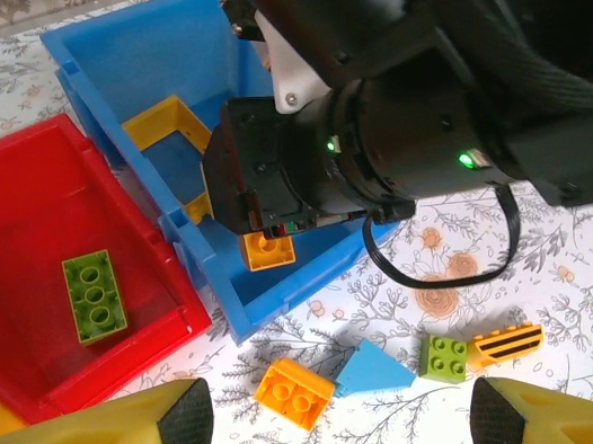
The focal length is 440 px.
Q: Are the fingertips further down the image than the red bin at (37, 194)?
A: yes
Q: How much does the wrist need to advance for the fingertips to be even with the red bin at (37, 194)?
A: 25.0 centimeters
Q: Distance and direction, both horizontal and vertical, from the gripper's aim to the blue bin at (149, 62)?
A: left: 15.2 centimeters; up: 4.6 centimeters
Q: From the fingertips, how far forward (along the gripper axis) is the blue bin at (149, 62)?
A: 31.1 centimeters
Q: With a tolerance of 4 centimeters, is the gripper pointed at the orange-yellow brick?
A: no
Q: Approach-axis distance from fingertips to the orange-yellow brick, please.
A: 17.1 centimeters
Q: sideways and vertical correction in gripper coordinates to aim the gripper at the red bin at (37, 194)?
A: left: 23.3 centimeters; down: 4.5 centimeters
